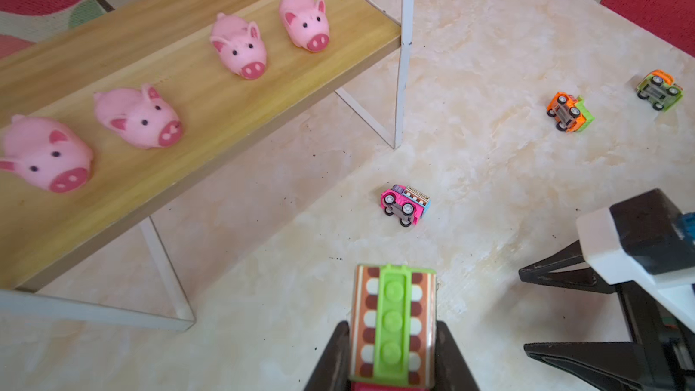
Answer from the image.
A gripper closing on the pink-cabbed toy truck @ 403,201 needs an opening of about 0.033 m.
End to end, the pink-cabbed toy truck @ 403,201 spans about 0.047 m.
